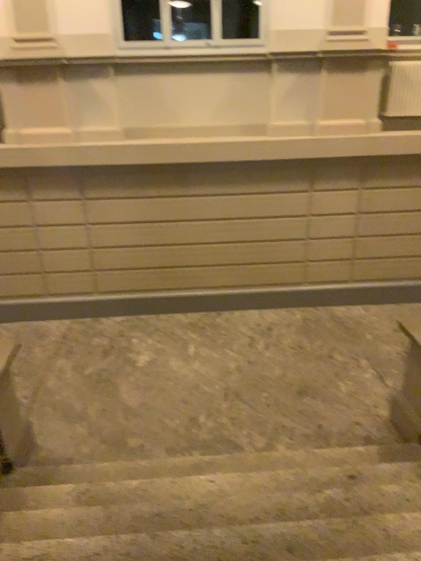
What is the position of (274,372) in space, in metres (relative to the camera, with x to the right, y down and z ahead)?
(0.68, 1.04, 4.92)

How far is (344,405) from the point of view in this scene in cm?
438

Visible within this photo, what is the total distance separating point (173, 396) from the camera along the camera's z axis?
4574 mm

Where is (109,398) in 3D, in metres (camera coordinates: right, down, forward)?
(-0.98, 1.22, 4.56)

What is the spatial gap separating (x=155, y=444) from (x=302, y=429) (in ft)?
4.19

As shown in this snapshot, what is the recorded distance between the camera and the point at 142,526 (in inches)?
106

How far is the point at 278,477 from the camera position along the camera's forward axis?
10.6 ft

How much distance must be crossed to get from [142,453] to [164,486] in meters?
0.60

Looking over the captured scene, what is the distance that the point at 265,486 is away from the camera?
3.08 m

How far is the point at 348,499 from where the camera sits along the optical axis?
286 cm

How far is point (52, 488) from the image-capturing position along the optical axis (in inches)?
126

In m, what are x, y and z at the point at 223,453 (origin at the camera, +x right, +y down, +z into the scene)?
(0.11, 1.43, 3.71)

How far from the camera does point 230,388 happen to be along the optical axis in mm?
4695

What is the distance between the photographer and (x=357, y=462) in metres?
3.48
